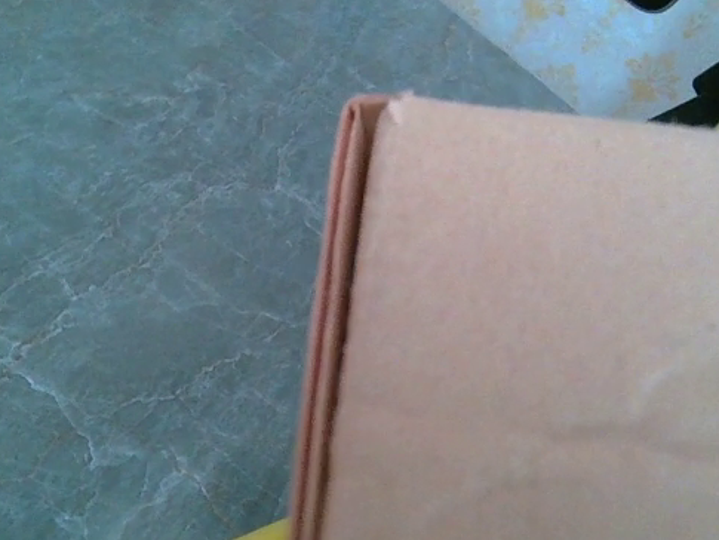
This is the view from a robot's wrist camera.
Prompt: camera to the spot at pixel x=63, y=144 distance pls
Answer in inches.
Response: 9.6 inches

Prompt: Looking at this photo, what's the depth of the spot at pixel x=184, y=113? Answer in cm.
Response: 29.2 centimeters

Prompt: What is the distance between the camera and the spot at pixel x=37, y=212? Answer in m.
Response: 0.216 meters

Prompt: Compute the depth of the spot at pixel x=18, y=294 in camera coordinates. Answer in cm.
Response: 19.1 centimeters

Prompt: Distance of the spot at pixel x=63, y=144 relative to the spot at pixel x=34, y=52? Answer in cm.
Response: 6.5 centimeters

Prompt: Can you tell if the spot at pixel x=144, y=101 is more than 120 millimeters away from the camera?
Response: yes

